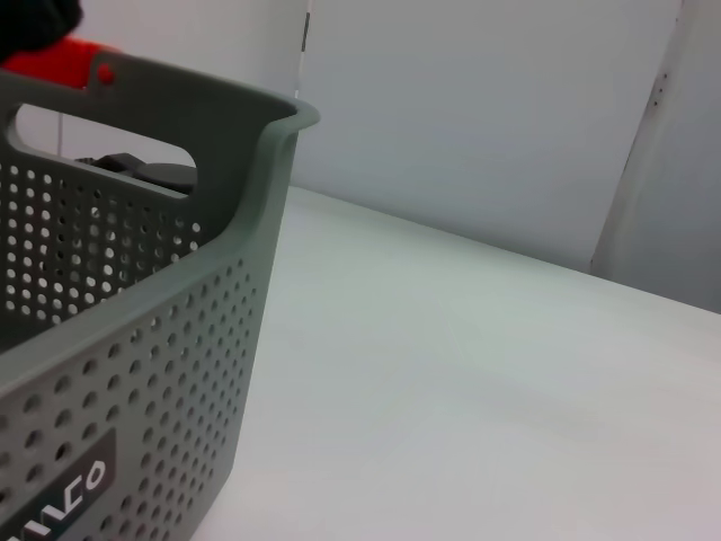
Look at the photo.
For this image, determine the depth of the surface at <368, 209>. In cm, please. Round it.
Roughly 83 cm.
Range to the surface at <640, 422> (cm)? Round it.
I'd estimate 49 cm.
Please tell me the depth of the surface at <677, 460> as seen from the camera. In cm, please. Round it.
45 cm from the camera.
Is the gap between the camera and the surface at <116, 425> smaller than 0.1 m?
Nope.
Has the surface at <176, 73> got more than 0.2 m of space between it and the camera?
Yep.
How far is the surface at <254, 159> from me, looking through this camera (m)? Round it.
About 0.24 m.
